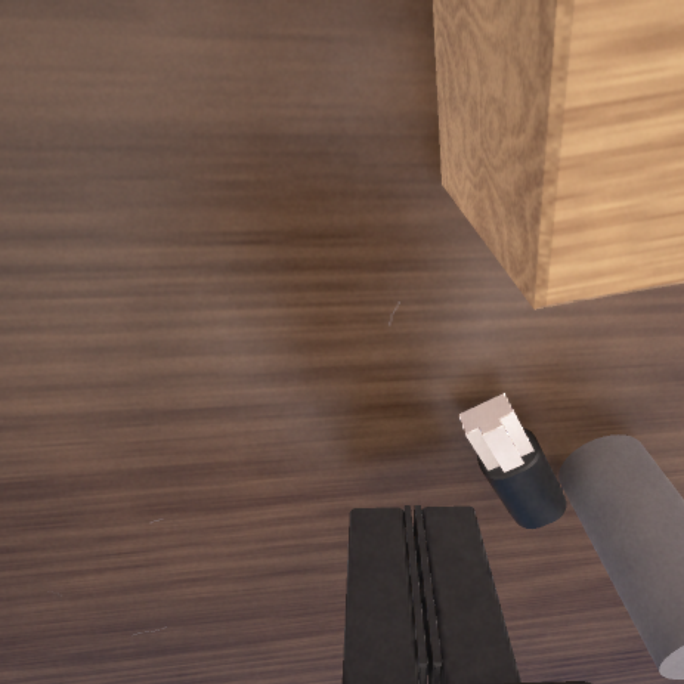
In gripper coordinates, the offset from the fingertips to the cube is 1.3 centimetres to the right, 8.8 centimetres up and 4.6 centimetres back.
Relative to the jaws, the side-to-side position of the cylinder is 5.1 centimetres to the right.
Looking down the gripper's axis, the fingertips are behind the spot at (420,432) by 0.9 centimetres.
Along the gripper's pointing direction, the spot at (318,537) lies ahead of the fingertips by 1.3 centimetres.
